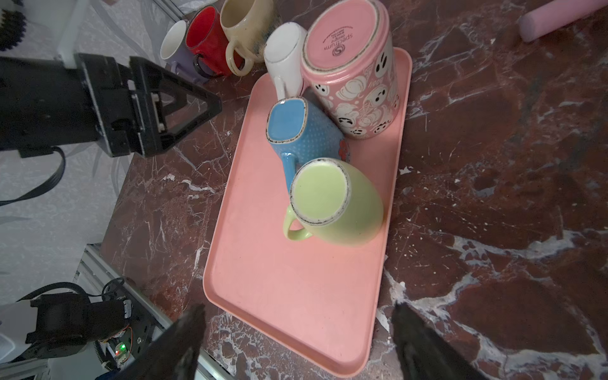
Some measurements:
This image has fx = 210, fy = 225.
Along the gripper's own axes, the white mug located at (286, 40) is offset from the fingertips by 0.8 centimeters to the left, 12.3 centimeters up and 23.8 centimeters forward.
In the plane at right angles to the fingers, the tool must move to align with the beige mug located at (250, 19) by 6.8 centimeters to the left and 16.4 centimeters up.
Distance from the claw tips to the tray located at (302, 289) is estimated at 19.8 centimeters.
The axial distance from the jaws to the beige mug located at (250, 19) is 35.8 centimeters.
